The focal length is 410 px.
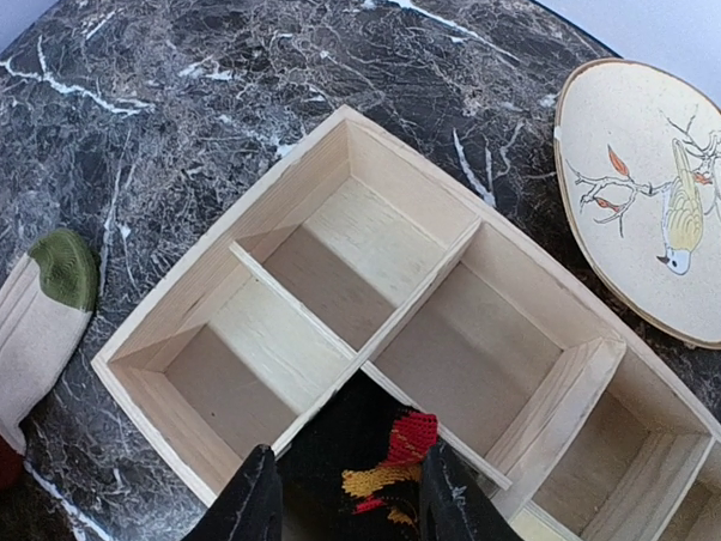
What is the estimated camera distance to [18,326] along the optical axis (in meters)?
0.195

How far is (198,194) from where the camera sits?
0.223 meters

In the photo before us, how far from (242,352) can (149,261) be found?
0.258ft

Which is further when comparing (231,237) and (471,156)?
(471,156)

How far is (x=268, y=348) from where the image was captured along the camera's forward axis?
195 mm

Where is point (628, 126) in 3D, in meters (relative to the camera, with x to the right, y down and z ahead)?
(0.179, -0.096, 0.222)

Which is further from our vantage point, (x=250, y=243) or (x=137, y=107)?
(x=137, y=107)

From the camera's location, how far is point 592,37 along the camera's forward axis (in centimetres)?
26.6

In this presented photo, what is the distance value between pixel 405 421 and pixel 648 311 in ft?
0.467

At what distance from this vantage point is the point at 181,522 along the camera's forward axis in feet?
0.558

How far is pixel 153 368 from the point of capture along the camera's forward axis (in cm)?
18.1

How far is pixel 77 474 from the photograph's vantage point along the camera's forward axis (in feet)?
0.575

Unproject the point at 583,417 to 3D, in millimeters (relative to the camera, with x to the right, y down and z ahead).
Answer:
(86, 56, 135)

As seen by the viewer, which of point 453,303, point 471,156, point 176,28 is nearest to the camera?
point 453,303

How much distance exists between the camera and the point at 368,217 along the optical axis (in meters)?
0.213

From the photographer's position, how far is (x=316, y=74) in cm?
24.8

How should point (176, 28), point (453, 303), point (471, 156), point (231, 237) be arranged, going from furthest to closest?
1. point (176, 28)
2. point (471, 156)
3. point (453, 303)
4. point (231, 237)

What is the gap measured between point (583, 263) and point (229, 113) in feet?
0.763

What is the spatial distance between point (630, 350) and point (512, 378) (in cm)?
6.2

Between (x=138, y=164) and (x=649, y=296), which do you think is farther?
(x=138, y=164)

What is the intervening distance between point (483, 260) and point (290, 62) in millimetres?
184

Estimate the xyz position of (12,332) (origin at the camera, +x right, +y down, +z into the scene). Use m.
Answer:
(-0.221, 0.039, 0.193)

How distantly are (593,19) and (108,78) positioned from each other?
40.0 centimetres
